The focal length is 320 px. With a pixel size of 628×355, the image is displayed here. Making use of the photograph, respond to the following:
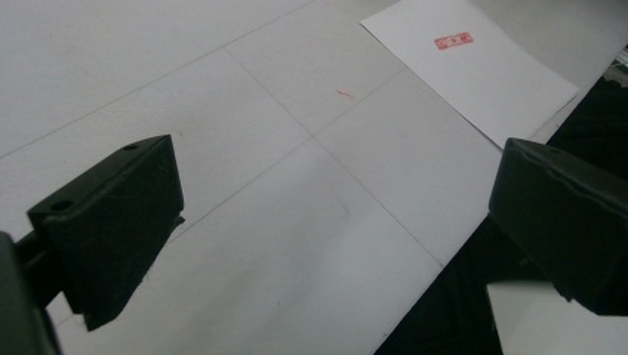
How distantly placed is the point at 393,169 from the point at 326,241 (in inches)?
2.51

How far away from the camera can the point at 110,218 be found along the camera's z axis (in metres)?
0.063

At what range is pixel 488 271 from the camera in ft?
0.720

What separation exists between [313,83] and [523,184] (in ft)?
0.541

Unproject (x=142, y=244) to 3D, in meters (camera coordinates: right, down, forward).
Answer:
(-0.039, 0.015, 0.073)

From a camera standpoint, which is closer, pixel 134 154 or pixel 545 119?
pixel 134 154

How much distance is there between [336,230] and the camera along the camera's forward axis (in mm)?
178

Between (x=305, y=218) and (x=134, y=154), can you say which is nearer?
(x=134, y=154)

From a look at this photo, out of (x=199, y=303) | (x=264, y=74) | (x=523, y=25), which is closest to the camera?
(x=199, y=303)

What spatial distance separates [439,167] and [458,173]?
0.043 feet

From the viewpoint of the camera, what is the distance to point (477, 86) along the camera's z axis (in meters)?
0.241

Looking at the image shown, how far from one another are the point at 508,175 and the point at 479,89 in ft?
0.613

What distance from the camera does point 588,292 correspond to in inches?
2.43

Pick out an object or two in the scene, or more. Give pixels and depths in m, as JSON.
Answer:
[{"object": "paper sheet", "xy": [476, 70], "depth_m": 0.249}]

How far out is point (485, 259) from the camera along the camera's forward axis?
0.221m

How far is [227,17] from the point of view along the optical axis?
0.766 feet

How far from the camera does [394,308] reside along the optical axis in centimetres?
16.5

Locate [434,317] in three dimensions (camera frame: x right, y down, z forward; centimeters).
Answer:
(6.7, 7.8, 17.9)
